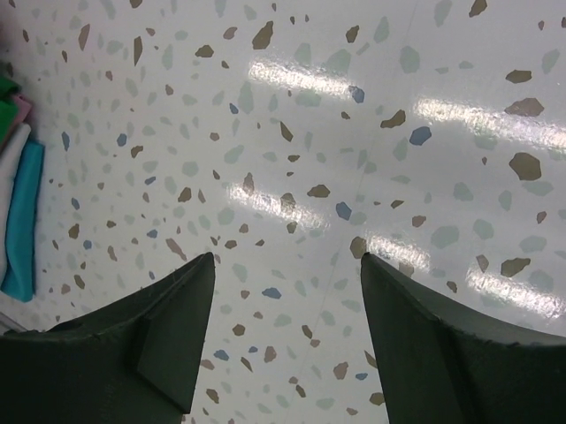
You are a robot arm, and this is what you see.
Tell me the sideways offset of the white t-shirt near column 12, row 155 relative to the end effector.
That's 31.8 centimeters to the left.

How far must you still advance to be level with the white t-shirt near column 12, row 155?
22.6 centimeters.

